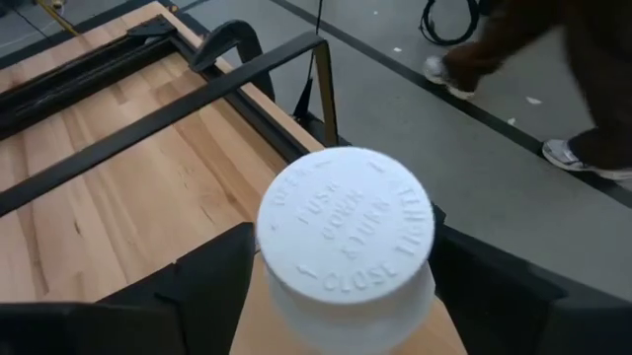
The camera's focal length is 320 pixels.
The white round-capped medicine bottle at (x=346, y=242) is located 0.8 inches from the end effector's fingertips.
